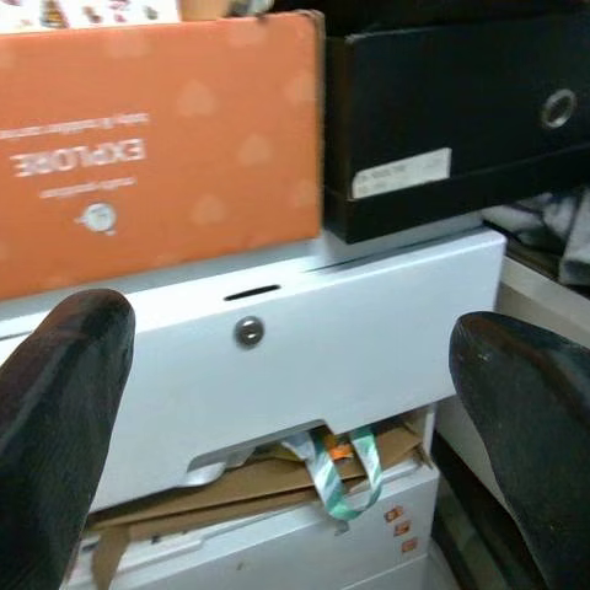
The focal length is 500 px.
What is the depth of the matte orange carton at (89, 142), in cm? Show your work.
Physical size ≈ 13.1 cm
Endpoints: (81, 29), (99, 279)
Size in the image = √((99 − 81)² + (279 − 29)²) = 251 px
Depth = focal length × physical size / size in the image = 500 × 13.1 / 251 = 26.1 cm
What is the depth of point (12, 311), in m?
0.293
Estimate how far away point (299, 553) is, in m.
0.497
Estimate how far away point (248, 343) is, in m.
0.329
